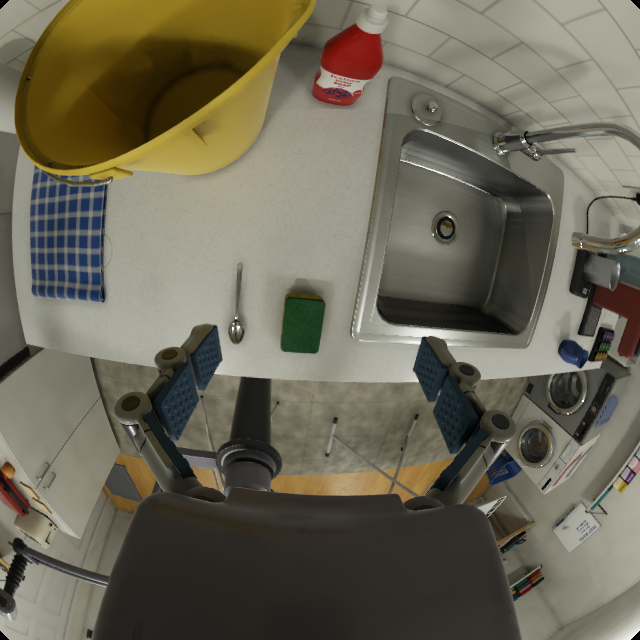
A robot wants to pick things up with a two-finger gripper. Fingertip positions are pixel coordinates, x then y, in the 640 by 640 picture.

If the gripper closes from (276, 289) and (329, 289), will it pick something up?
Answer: No

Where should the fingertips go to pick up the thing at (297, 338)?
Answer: [[276, 319], [325, 323]]

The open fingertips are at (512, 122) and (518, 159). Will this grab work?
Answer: Yes

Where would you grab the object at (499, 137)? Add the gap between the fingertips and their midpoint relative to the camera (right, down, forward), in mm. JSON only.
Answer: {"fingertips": [[505, 130], [523, 156]], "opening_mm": 67, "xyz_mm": [379, -343, 344]}

